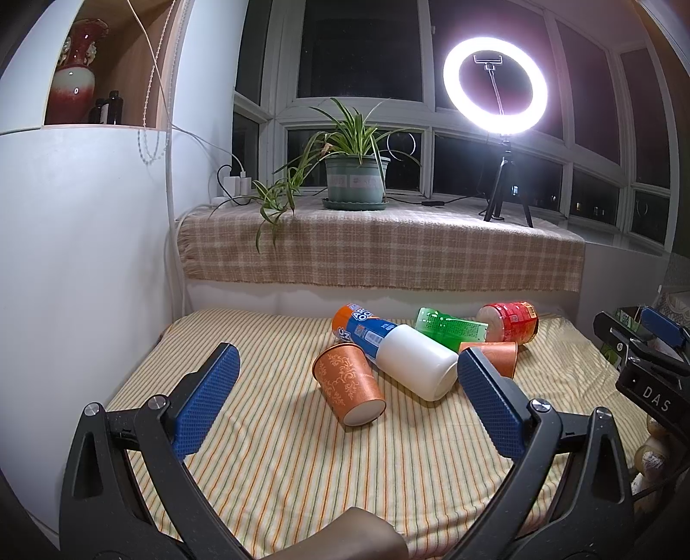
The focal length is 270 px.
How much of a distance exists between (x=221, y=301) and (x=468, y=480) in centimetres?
54.2

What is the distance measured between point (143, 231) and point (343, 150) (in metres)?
0.436

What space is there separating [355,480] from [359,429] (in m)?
0.069

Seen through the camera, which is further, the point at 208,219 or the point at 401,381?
the point at 208,219

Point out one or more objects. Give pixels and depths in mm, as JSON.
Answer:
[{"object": "potted plant", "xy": [355, 181], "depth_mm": 526}, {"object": "blue label", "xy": [371, 334], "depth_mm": 359}, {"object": "plaid-covered sill", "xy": [379, 249], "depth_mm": 473}]

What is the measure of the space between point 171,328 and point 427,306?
0.516 metres

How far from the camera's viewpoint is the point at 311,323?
0.491 meters

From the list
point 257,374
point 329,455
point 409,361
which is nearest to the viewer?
point 329,455

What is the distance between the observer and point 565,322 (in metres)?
0.443

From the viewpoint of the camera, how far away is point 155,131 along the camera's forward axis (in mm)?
364

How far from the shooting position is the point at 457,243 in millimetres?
459

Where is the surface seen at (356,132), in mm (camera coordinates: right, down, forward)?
(23, -300, 511)

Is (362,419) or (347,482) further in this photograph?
(362,419)

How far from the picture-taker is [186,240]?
48.1 cm

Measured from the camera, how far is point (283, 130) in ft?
3.497

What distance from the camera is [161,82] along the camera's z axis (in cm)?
33.0

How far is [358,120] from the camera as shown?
0.513 m

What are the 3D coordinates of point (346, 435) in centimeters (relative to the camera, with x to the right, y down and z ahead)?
(0.1, 18.1, 25.7)
